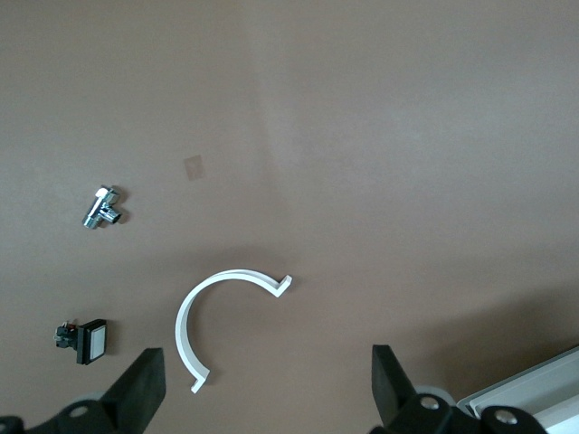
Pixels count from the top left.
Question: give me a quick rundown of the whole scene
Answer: A plain beige-brown surface with a shiny metal fitting, a small black part with a pale face and a white curved strip spread over the left half. Black gripper fingers poke in along the bottom edge, and part of a pale, straight-edged object shows in the lower right corner. The upper right is empty.

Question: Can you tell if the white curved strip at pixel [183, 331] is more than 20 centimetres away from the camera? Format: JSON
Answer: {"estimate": true}

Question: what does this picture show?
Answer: A wrist or gripper camera view of a few small parts, including a white arc-shaped piece and a chrome-looking fitting, on a plain brownish surface.

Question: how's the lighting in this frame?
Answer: It's soft and a bit dim, with gentle shadows beside the objects and a darker patch at the lower right.

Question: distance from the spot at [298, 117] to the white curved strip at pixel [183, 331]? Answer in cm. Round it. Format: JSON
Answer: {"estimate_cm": 32}

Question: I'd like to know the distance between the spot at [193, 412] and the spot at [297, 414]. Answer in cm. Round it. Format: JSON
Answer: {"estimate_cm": 14}

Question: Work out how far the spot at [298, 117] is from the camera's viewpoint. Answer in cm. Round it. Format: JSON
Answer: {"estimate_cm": 45}

